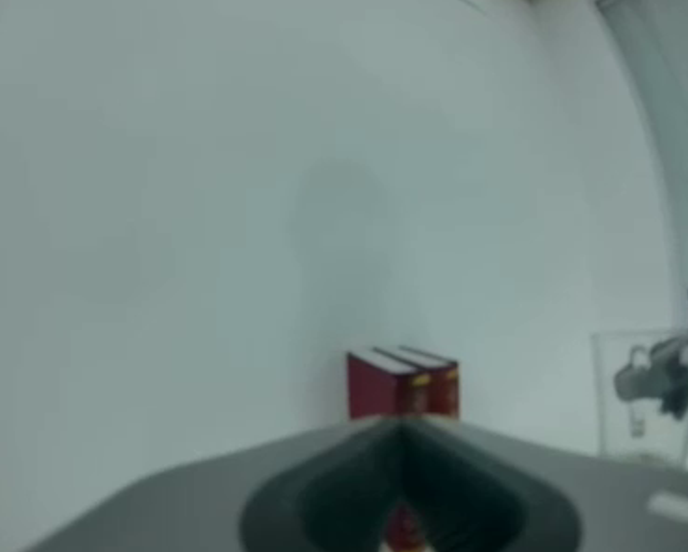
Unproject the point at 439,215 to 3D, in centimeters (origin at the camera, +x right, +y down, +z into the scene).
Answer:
(19.3, -12.6, 54.7)

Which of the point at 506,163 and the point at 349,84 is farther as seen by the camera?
the point at 506,163

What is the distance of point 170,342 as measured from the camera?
378mm

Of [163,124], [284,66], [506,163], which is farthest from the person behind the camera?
[506,163]

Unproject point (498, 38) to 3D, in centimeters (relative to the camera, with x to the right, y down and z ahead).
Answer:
(50.2, -84.9, 71.2)

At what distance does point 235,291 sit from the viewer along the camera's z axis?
41.5cm

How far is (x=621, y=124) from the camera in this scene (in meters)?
0.631

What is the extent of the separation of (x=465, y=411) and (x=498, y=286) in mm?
297

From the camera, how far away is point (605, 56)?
0.635m

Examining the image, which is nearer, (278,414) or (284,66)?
(278,414)

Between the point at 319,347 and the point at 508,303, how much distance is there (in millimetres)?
458

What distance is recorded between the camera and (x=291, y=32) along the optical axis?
47.0 centimetres

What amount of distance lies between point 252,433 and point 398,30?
90.2cm

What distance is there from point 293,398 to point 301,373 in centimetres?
4.0

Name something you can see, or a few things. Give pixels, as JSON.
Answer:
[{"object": "cup", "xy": [638, 405]}]

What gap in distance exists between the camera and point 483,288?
574 mm

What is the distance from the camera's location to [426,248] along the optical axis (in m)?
0.530

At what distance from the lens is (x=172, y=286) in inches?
15.18
